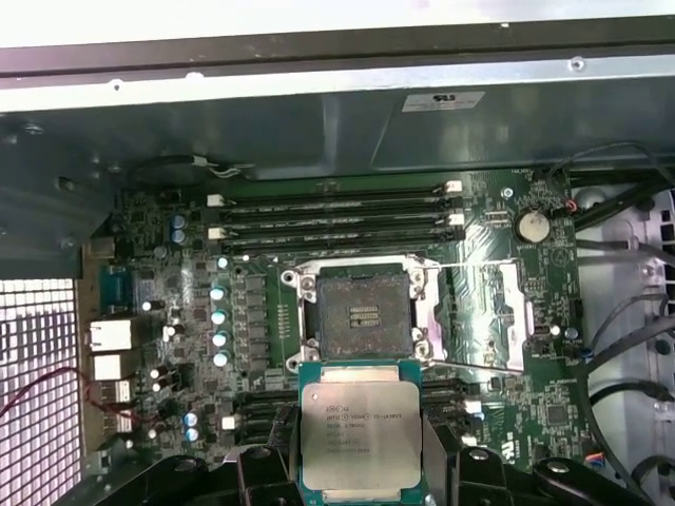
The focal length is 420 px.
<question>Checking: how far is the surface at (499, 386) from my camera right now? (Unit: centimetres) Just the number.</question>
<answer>26.9</answer>
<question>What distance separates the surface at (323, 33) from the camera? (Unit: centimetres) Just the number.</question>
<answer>12.3</answer>
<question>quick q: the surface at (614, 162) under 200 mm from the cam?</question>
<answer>no</answer>
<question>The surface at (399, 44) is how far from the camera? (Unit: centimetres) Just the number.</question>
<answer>12.3</answer>
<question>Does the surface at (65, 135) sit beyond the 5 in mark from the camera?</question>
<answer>yes</answer>
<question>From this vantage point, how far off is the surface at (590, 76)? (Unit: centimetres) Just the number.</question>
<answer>12.5</answer>
